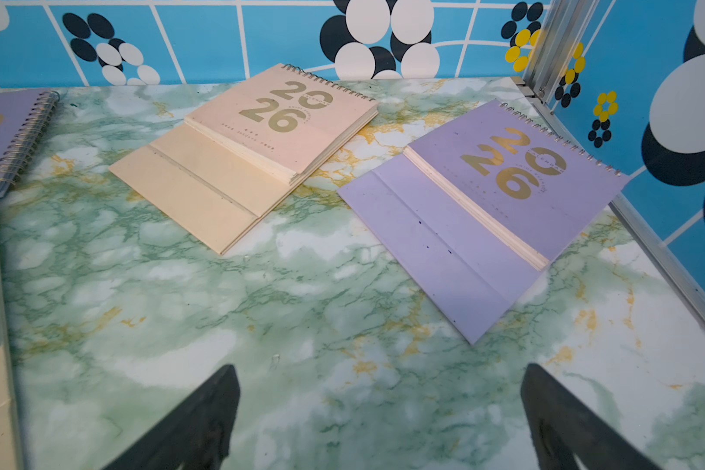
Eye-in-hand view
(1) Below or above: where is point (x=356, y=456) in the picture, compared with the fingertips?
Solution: Point (x=356, y=456) appears below the fingertips in the picture.
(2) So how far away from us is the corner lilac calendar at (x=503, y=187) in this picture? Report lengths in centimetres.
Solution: Somewhere near 25.2 cm.
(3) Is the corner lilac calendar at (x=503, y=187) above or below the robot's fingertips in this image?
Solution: The corner lilac calendar at (x=503, y=187) appears above the robot's fingertips in the image.
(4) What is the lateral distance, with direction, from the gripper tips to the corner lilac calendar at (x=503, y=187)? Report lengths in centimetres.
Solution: Looks like 11.2 cm right.
